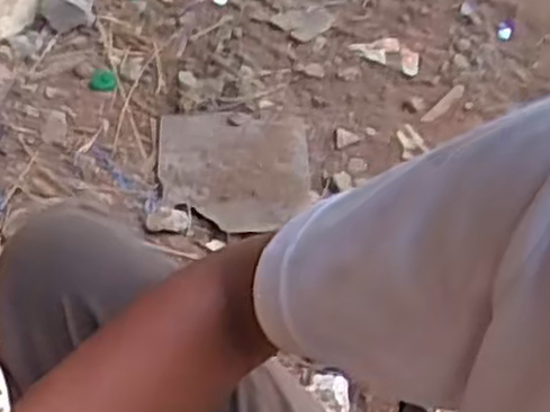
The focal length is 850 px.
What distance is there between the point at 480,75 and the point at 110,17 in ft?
2.00

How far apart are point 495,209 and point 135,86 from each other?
1022 mm

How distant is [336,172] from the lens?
1.24 m

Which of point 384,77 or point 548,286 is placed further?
point 384,77

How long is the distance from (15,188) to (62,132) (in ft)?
0.41

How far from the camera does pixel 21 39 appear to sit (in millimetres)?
1281

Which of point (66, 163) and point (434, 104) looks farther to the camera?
point (434, 104)

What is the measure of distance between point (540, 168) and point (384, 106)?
1031 millimetres

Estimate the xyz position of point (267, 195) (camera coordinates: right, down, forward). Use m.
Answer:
(-0.012, -0.014, 1.184)

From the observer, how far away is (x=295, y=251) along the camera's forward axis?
1.379 feet

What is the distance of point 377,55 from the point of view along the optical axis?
1411 millimetres

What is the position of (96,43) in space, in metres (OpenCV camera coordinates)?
(-0.279, -0.253, 1.318)

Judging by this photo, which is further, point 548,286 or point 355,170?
point 355,170

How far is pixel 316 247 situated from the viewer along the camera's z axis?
1.341 feet

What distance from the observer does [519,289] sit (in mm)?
320

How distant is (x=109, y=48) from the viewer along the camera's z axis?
1308 mm

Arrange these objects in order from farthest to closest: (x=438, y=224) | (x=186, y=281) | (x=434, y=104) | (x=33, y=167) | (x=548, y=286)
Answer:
(x=434, y=104), (x=33, y=167), (x=186, y=281), (x=438, y=224), (x=548, y=286)

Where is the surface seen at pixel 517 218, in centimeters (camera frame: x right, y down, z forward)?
(8.6, 0.5, 31.5)

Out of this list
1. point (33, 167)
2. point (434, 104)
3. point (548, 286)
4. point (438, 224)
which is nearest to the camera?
point (548, 286)

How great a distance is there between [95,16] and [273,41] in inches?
11.30

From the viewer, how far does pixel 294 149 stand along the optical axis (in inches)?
49.43

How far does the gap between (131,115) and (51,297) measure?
0.79 meters

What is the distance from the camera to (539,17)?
5.121ft
